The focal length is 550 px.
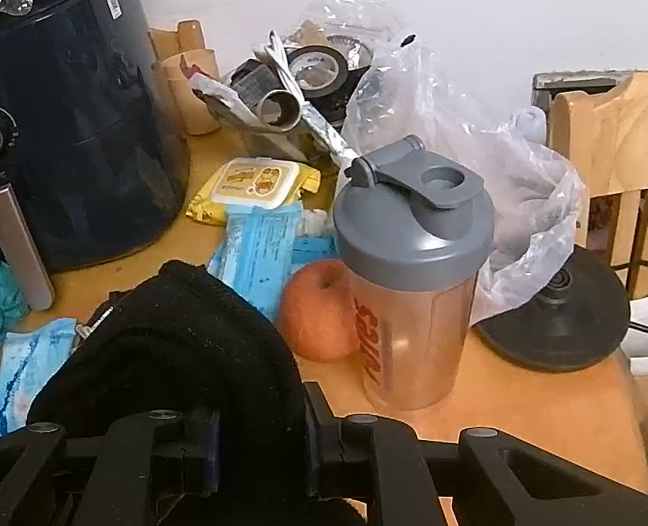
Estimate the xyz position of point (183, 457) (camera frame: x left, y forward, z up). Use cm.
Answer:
(2.6, 9.8, -3.7)

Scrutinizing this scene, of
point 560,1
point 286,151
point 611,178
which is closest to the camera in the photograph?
point 611,178

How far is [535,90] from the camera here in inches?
33.02

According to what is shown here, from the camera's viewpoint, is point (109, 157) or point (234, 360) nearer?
point (234, 360)

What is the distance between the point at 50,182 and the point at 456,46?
24.38 inches

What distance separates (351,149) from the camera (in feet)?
1.59

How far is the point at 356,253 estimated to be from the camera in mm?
279

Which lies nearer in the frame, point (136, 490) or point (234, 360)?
point (136, 490)

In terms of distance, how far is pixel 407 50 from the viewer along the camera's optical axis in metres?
0.45

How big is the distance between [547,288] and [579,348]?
0.178ft

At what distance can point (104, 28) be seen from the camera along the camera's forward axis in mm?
412

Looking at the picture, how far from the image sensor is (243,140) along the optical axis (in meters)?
0.57

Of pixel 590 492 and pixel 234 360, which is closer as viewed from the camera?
pixel 590 492

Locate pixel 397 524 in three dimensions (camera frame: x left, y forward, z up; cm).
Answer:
(-1.1, 6.8, -3.5)

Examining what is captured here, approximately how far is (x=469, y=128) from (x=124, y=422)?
40.1cm

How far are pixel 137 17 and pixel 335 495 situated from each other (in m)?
0.50

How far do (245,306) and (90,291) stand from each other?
41.8 centimetres

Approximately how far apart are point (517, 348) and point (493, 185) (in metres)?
0.14

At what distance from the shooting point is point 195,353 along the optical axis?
13.1 cm

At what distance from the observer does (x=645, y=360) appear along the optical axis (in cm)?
44.2

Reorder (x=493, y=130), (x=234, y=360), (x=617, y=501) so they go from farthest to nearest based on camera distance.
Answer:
(x=493, y=130)
(x=234, y=360)
(x=617, y=501)

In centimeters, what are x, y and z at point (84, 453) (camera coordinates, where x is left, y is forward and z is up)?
(4.5, 9.3, -3.7)

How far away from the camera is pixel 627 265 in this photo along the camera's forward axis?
541 mm
